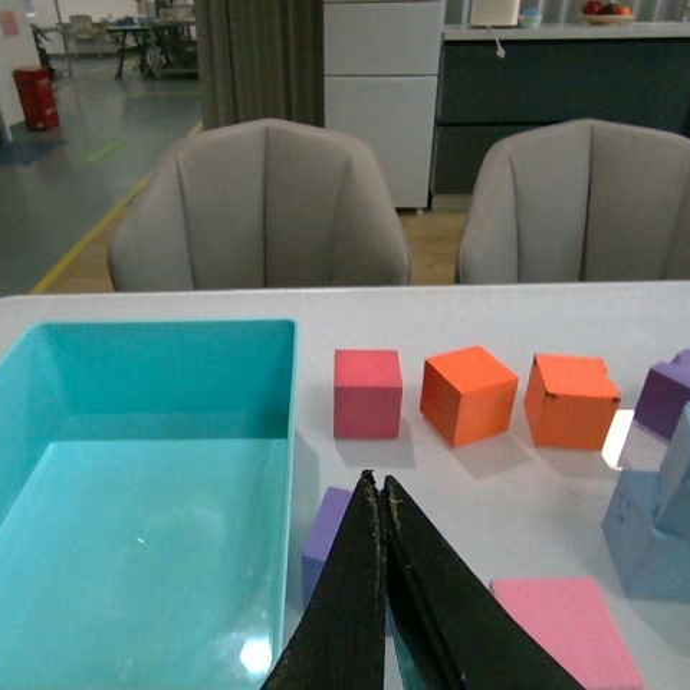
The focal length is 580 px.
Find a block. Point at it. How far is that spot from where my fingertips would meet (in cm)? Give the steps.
Where the fingertips would meet: at (361, 474), depth ≈ 10.2 cm
Block: at (469, 387), depth ≈ 47.6 cm
Forward = object depth - fingertip depth = 47.6 - 10.2 = 37.4 cm
Right of the fingertips ≈ 12.3 cm
Down from the fingertips ≈ 0.7 cm
Straight-line distance = √(forward² + right² + down²) = √(37.4² + 12.3² + 0.7²) = 39.4 cm
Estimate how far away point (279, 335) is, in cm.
50.3
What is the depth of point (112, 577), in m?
0.402
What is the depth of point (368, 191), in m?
0.904
